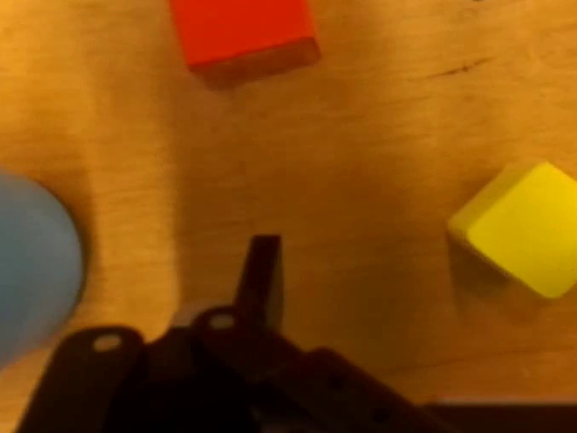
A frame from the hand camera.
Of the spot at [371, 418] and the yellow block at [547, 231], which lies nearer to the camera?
the spot at [371, 418]
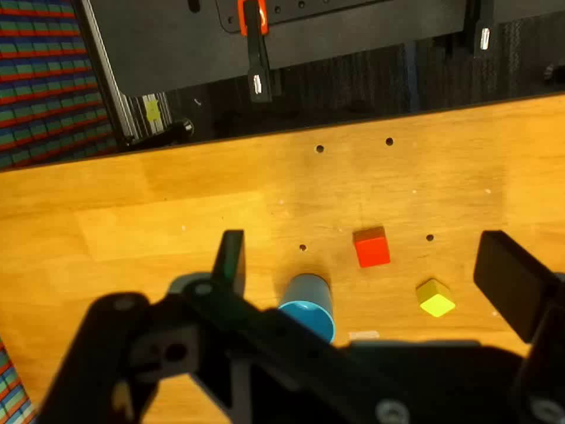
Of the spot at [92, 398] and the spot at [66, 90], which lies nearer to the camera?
the spot at [92, 398]
